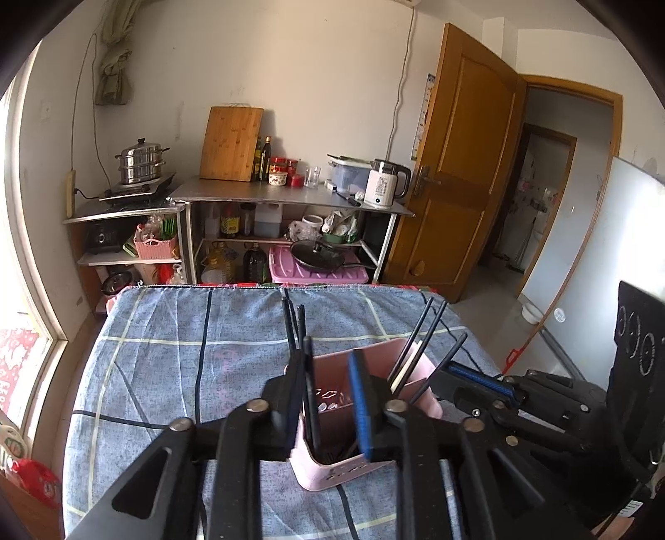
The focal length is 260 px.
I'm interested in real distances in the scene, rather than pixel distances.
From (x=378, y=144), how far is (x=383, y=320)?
4.468 feet

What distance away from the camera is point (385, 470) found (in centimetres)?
26.2

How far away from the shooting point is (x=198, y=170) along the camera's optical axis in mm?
1240

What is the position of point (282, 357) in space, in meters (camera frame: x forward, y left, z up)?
(0.390, 0.074, -0.105)

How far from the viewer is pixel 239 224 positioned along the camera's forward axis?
139.2 centimetres

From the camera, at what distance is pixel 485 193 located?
1.40 metres

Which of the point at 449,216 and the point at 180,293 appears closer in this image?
the point at 180,293

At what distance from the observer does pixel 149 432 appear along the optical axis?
231 mm

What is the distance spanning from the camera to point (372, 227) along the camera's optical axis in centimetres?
156.9

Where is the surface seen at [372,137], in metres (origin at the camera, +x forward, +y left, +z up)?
(1.389, -0.267, 0.967)

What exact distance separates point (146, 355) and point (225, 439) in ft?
1.24

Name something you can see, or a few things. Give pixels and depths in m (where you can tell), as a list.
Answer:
- pink utensil holder (332, 477)
- wooden door (461, 165): 1.250 m
- black chopstick (309, 374)
- steamer pot (139, 162): 0.847 m
- kettle (384, 182): 1.130 m
- cutting board (231, 143): 1.165 m

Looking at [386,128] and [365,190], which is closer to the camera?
[365,190]

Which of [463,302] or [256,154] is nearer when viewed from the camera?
[256,154]

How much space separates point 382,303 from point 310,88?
134.2 cm

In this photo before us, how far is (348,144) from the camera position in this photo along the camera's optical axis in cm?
138.6

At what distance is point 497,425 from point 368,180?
4.119 feet

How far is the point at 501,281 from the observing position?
2.65 m
